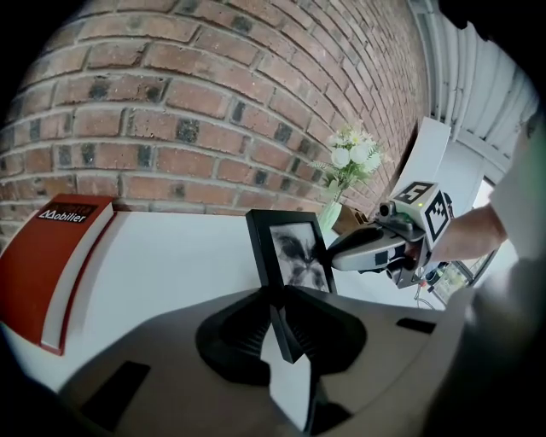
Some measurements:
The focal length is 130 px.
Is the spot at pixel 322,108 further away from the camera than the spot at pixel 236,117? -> yes
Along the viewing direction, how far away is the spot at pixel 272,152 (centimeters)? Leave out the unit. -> 28.3
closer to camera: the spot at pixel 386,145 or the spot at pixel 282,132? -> spot at pixel 282,132
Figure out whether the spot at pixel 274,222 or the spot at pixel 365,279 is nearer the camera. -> spot at pixel 274,222
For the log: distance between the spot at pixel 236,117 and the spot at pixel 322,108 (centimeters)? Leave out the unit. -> 22.9
